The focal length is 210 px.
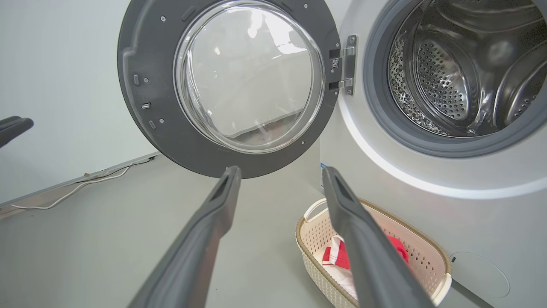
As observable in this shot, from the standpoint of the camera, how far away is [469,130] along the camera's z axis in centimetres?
63.0

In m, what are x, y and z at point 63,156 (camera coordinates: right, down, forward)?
(-0.835, 0.017, 0.832)

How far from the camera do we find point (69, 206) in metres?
0.859

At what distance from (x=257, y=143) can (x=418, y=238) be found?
0.393m

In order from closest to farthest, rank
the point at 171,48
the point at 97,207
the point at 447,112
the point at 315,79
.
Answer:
the point at 171,48 < the point at 315,79 < the point at 447,112 < the point at 97,207

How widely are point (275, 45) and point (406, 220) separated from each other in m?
0.490

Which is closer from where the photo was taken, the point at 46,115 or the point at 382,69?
the point at 382,69

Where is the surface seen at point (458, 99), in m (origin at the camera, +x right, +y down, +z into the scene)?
(0.574, -0.161, 0.630)

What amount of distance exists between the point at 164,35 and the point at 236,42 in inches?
4.34

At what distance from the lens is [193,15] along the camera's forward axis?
12.97 inches

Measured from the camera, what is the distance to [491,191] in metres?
0.345

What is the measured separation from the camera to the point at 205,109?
1.221 feet

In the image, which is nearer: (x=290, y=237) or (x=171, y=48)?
(x=171, y=48)

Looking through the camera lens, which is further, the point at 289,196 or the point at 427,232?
the point at 289,196

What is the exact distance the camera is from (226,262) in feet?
1.900

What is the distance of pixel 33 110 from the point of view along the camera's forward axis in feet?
2.383

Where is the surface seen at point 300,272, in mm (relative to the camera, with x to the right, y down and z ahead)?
(75, 305, 536)

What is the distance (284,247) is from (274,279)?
0.319 feet

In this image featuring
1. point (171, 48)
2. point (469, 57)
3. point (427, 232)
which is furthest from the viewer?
point (469, 57)

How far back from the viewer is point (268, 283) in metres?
0.519

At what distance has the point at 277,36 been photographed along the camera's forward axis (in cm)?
35.1

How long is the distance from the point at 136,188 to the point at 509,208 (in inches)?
45.14

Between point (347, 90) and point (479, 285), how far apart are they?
0.498 metres
